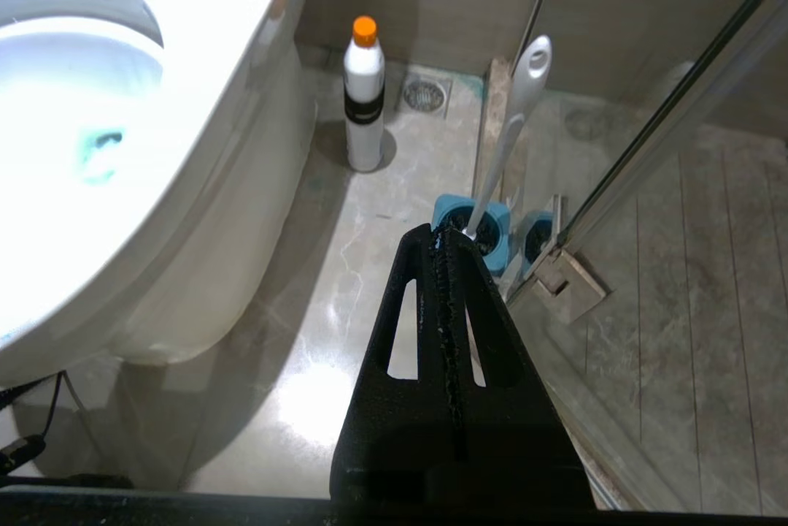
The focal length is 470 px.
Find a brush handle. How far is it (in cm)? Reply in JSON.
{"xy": [531, 71], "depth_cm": 37.5}
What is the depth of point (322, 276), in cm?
76.3
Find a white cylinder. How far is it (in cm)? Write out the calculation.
Position in the image: (362, 63)
Opposite edges: (345, 93), (383, 93)
Apparent size = 383 − 345 = 38 px
Actual size ≈ 5.5 cm
Distance from the camera = focal length × actual size ÷ apparent size = 470 × 5.5 ÷ 38 = 68.0 cm
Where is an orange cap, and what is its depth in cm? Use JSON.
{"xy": [362, 28], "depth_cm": 61.2}
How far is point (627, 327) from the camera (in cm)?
41.5
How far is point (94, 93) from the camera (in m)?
0.54
